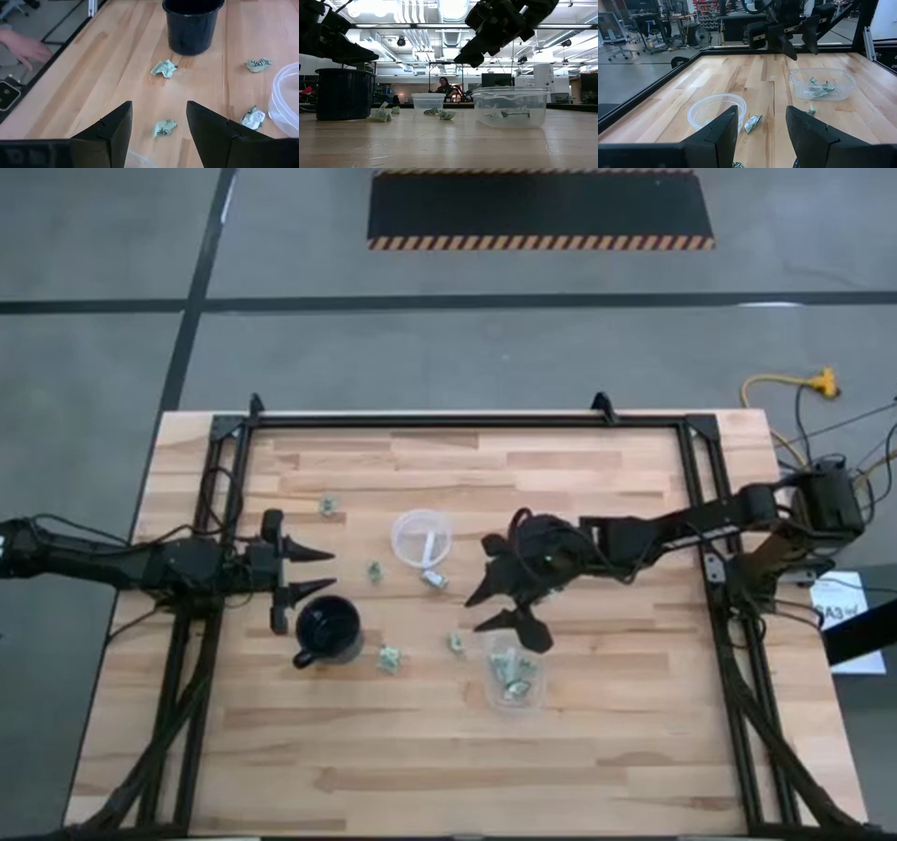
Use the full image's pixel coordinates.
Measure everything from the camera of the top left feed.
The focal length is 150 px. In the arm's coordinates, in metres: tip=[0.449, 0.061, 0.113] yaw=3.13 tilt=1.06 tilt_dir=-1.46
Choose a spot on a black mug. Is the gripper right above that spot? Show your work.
Black mug: at (191, 23)
Where the gripper would land: (174, 155)
Error right in the image ≈ 0.050 m
Error up in the image ≈ 0.174 m
Image right, in the arm's axes = (cos(yaw), sin(yaw)) = (cos(3.13), sin(3.13)) = (-1.000, 0.012)
Image up, in the arm's axes = (-sin(yaw), cos(yaw)) = (-0.012, -1.000)
Move = error right · image right + error up · image up = 0.050 · (-1.000, 0.012) + 0.174 · (-0.012, -1.000) = (-0.052, -0.173) m
Goal = tip + move = (0.449, 0.061) + (-0.052, -0.173) = (0.397, -0.112) m
Distance to move = √((-0.052)² + (-0.173)²) = 0.181 m
Lined up (within 0.02 m)? 0.181 ≥ 0.02, so no
